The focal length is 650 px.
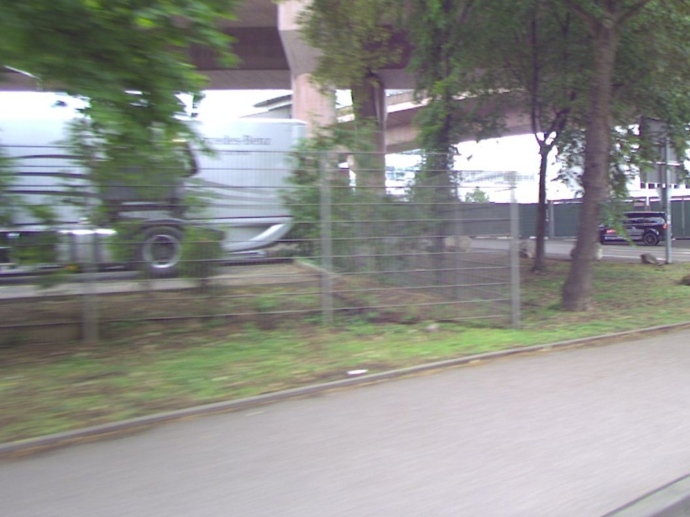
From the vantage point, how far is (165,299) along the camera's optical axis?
7.95 metres

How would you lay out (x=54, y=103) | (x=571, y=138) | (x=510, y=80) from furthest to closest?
(x=510, y=80) → (x=571, y=138) → (x=54, y=103)

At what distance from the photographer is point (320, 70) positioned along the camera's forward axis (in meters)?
10.4

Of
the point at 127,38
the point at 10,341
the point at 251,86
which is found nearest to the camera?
the point at 127,38

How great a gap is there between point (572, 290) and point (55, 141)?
7.98 m

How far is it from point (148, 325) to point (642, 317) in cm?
619

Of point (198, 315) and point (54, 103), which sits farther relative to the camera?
point (198, 315)

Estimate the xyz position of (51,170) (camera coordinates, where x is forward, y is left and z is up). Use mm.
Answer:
(7278, 3017, 906)

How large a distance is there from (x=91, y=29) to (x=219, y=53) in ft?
3.46

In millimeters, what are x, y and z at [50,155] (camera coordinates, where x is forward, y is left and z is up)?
(7290, 3036, 1054)

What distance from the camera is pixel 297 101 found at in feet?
94.4

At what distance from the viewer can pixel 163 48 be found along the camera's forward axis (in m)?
6.87

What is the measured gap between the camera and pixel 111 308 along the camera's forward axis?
299 inches

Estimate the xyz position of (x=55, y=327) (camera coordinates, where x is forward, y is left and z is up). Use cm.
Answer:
(740, 298, -67)

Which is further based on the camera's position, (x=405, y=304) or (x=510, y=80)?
(x=510, y=80)

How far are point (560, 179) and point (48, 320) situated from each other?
45.2 feet

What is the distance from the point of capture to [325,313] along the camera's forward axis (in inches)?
307

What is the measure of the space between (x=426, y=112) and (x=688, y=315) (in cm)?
878

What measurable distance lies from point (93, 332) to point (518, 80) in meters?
14.0

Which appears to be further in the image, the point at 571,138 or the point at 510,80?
the point at 510,80

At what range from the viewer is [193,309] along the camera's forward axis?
300 inches

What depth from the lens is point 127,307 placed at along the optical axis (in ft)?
24.8

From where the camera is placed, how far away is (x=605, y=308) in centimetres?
1027
